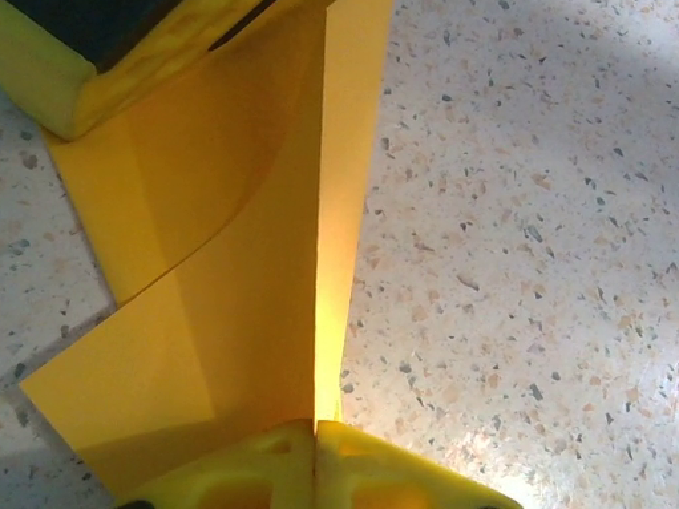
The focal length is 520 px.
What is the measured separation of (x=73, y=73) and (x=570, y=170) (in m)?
0.13

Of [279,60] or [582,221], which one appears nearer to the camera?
[279,60]

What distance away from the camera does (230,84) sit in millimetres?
116

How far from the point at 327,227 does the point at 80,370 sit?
0.06 metres

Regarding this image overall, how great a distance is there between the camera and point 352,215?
0.12m

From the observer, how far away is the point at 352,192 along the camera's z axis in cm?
12.3

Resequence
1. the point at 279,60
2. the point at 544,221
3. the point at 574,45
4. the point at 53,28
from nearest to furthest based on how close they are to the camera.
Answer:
the point at 53,28 < the point at 279,60 < the point at 544,221 < the point at 574,45

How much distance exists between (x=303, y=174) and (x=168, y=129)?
1.20 inches

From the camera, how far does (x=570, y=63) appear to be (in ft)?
0.55

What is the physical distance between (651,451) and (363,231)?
8.9 centimetres

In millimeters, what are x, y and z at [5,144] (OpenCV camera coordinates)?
(-68, -22, 100)

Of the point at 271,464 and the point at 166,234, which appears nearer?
the point at 271,464

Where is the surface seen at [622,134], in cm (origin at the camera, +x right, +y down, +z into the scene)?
(8.7, -3.7, 16.5)

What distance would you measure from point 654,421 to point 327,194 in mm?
100

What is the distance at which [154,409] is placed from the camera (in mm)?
91

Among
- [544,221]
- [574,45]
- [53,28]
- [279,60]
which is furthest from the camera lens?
[574,45]

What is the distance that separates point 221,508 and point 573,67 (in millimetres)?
163

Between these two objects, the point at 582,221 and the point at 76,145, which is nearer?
the point at 76,145

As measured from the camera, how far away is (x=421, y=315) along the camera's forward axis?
0.12 metres

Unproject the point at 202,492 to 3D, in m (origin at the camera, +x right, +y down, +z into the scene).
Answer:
(-0.018, 0.032, 0.067)

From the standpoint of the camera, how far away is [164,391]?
9.2 centimetres

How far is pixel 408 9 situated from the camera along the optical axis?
5.95 inches

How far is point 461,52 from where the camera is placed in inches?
6.02
